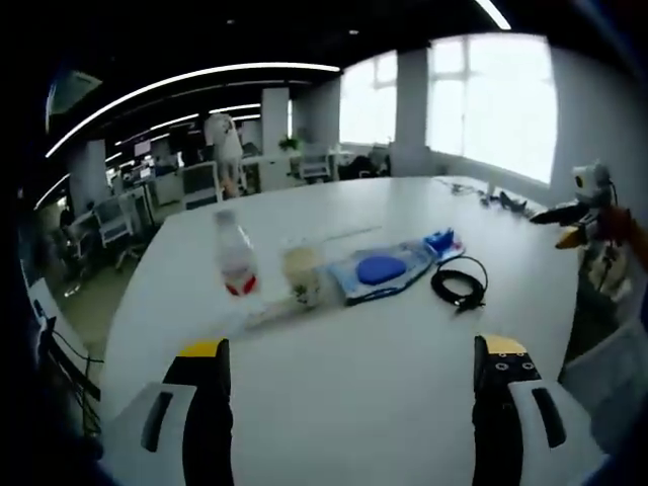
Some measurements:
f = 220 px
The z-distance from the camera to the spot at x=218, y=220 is 22 centimeters.
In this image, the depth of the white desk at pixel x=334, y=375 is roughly 23 centimeters.
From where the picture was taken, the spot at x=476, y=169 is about 205 centimeters away.
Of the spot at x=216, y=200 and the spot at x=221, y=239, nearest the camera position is the spot at x=221, y=239.
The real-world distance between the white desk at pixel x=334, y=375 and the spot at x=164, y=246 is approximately 64 centimeters.
